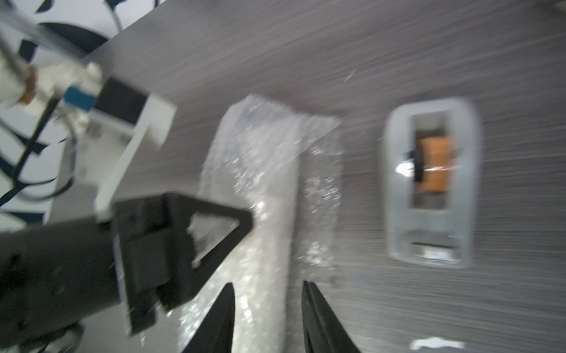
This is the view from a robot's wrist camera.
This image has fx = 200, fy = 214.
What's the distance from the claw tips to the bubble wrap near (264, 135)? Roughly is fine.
I'd put it at 13 cm.
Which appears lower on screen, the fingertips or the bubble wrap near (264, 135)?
The fingertips are lower in the picture.
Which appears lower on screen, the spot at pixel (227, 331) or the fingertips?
In the 2D image, the spot at pixel (227, 331) appears lower than the fingertips.
